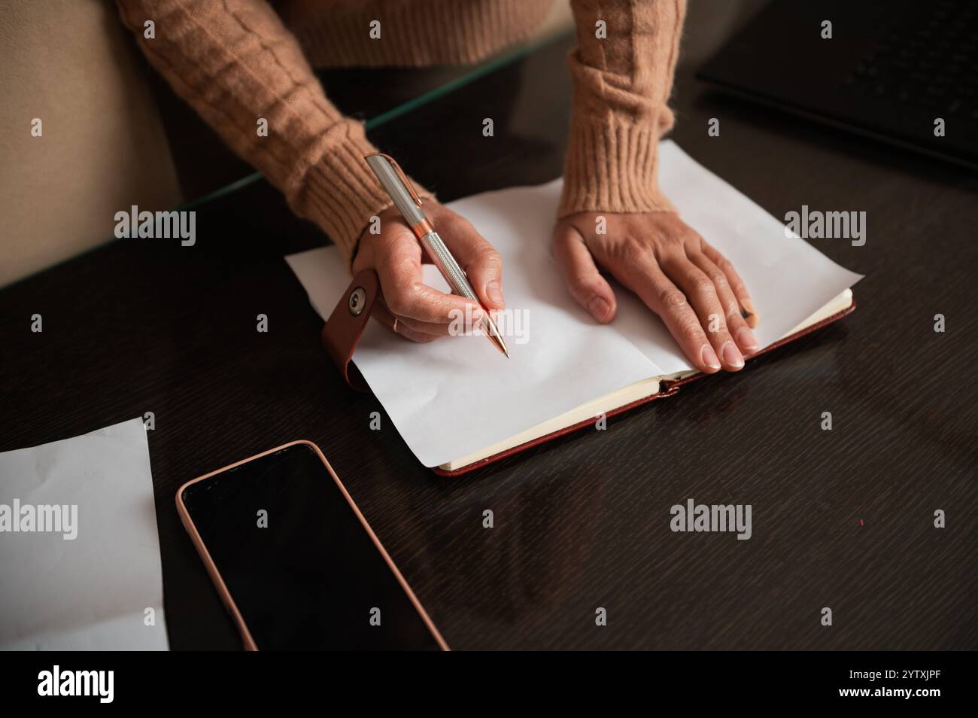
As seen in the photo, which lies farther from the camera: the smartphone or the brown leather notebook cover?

brown leather notebook cover

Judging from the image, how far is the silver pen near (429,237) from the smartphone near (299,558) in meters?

0.19

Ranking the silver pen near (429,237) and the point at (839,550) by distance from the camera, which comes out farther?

silver pen near (429,237)

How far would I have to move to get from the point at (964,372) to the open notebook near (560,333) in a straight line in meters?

0.21

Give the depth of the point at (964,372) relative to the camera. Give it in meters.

0.58

